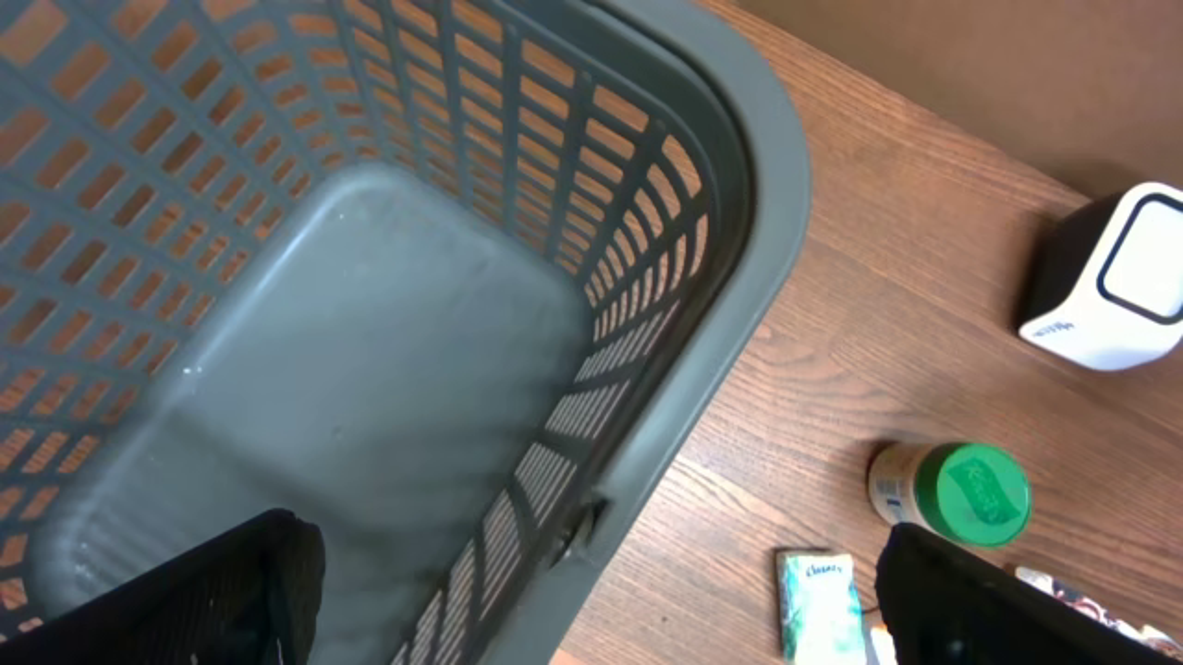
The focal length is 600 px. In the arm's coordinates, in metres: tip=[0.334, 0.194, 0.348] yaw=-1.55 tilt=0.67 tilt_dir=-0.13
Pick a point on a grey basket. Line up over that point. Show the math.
Grey basket: pixel (403, 224)
Where the gripper would land: (557, 506)
Error right in the picture: about -0.100 m
Error up in the picture: about 0.179 m
Picture right, in the arm's axes = (cos(yaw), sin(yaw)) = (cos(-1.55), sin(-1.55)) = (0.021, -1.000)
Picture up, in the arm's axes = (-sin(yaw), cos(yaw)) = (1.000, 0.021)
Move = error right * picture right + error up * picture up = -0.100 * (0.021, -1.000) + 0.179 * (1.000, 0.021) = (0.177, 0.104) m
Target = tip + move = (0.334, 0.194) + (0.177, 0.104) = (0.511, 0.298) m
Distance to move = sqrt(0.177^2 + 0.104^2) = 0.205 m
Lined up to begin with (within 0.02 m)? 0.205 >= 0.02, so no
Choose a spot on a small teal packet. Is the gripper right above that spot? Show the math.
Small teal packet: pixel (816, 575)
Where the gripper would land: (557, 506)
Error right in the picture: about 0.197 m
Error up in the picture: about -0.067 m
Picture right, in the arm's axes = (cos(yaw), sin(yaw)) = (cos(-1.55), sin(-1.55)) = (0.021, -1.000)
Picture up, in the arm's axes = (-sin(yaw), cos(yaw)) = (1.000, 0.021)
Move = error right * picture right + error up * picture up = 0.197 * (0.021, -1.000) + (-0.067) * (1.000, 0.021) = (-0.063, -0.198) m
Target = tip + move = (0.334, 0.194) + (-0.063, -0.198) = (0.271, -0.004) m
Distance to move = sqrt((-0.063)^2 + (-0.198)^2) = 0.208 m
Lined up (within 0.02 m)? 0.208 >= 0.02, so no
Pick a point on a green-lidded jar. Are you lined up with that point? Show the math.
Green-lidded jar: pixel (951, 486)
Where the gripper would land: (557, 506)
Error right in the picture: about 0.264 m
Error up in the picture: about -0.003 m
Picture right, in the arm's axes = (cos(yaw), sin(yaw)) = (cos(-1.55), sin(-1.55)) = (0.021, -1.000)
Picture up, in the arm's axes = (-sin(yaw), cos(yaw)) = (1.000, 0.021)
Move = error right * picture right + error up * picture up = 0.264 * (0.021, -1.000) + (-0.003) * (1.000, 0.021) = (0.003, -0.264) m
Target = tip + move = (0.334, 0.194) + (0.003, -0.264) = (0.337, -0.070) m
Distance to move = sqrt(0.003^2 + (-0.264)^2) = 0.264 m
Lined up (within 0.02 m)? 0.264 >= 0.02, so no
